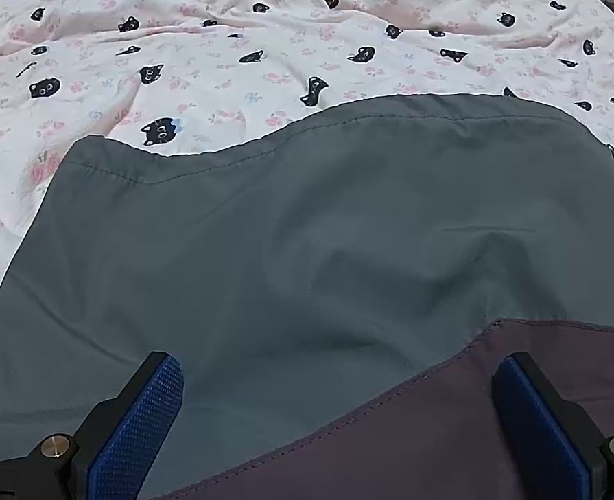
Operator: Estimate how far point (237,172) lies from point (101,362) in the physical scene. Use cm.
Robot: 8.3 cm
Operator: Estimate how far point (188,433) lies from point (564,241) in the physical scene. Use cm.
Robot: 13.2 cm
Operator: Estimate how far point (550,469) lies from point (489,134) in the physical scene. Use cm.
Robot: 13.0 cm
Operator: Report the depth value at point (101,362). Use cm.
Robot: 11.7 cm
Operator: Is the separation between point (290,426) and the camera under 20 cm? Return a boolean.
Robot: True
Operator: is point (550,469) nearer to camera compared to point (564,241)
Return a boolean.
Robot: True
